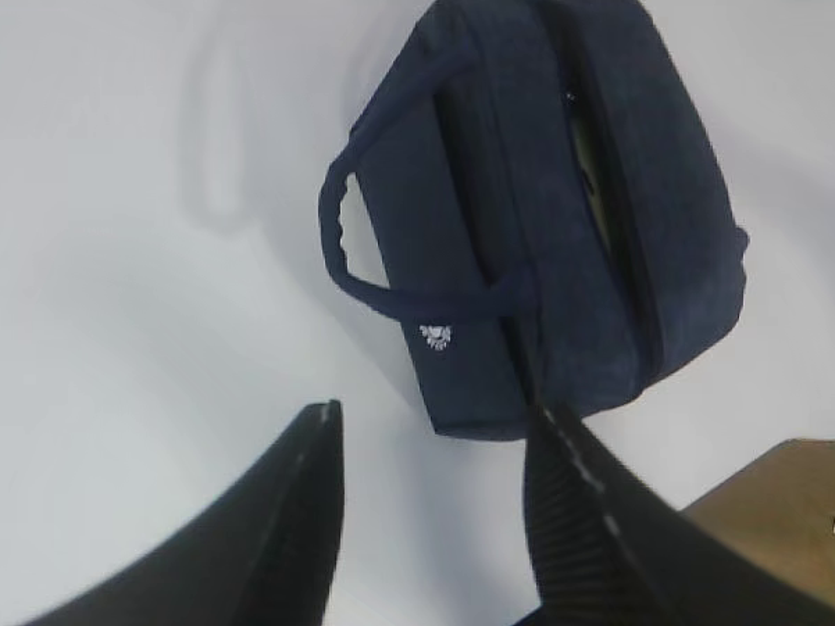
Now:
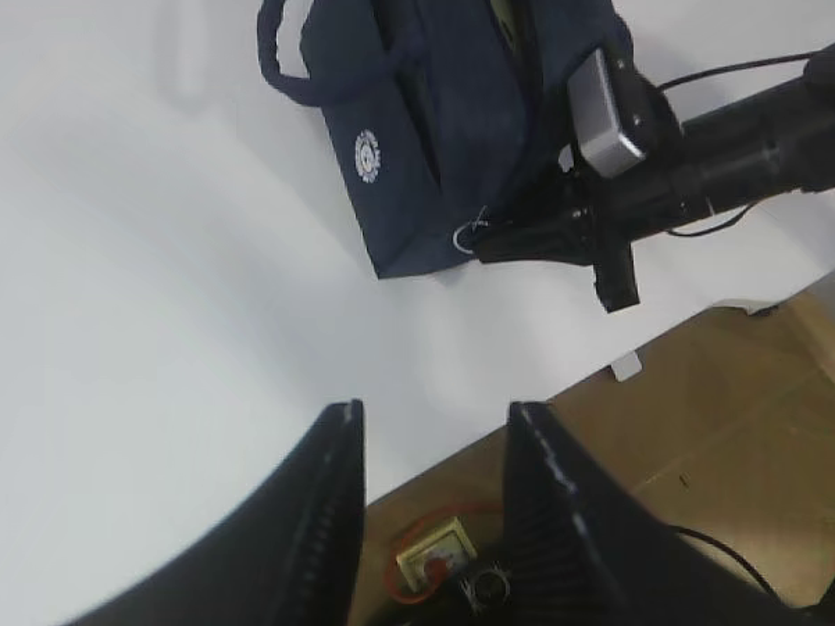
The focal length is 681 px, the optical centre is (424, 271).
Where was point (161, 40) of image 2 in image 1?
[162, 182]
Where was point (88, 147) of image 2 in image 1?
[82, 325]
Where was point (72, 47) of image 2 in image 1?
[60, 195]
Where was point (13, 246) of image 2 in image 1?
[0, 455]
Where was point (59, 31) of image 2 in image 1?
[43, 174]
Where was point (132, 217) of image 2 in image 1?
[134, 409]
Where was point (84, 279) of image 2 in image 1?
[82, 491]
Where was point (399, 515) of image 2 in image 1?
hidden
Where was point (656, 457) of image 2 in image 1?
hidden
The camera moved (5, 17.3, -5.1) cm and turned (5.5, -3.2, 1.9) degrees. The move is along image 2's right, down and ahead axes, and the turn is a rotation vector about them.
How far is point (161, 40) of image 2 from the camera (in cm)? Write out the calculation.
Same point in image 1: (162, 182)
Lens distortion: small
Without the rotation = (162, 182) rotated by (-5.5, 3.2, -1.9) degrees = (205, 257)
Disparity in y = 257 - 40 = 217 px
Pixels from centre = 257 - 271 = -14 px
Depth = (focal length * move down - pixels from centre * move ahead) / disparity = (681 * 17.3 - (-14) * (-5.1)) / 217 = (11781.3 - 71.4) / 217 = 11709.9 / 217 = 54.0 cm
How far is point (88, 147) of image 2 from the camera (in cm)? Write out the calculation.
Same point in image 1: (82, 325)
Lens distortion: small
Without the rotation = (82, 325) rotated by (-5.5, 3.2, -1.9) degrees = (127, 400)
Disparity in y = 400 - 147 = 253 px
Pixels from centre = 400 - 271 = 129 px
Depth = (focal length * move down - pixels from centre * move ahead) / disparity = (681 * 17.3 - 129 * (-5.1)) / 253 = (11781.3 - (-657.9)) / 253 = 12439.2 / 253 = 49.2 cm
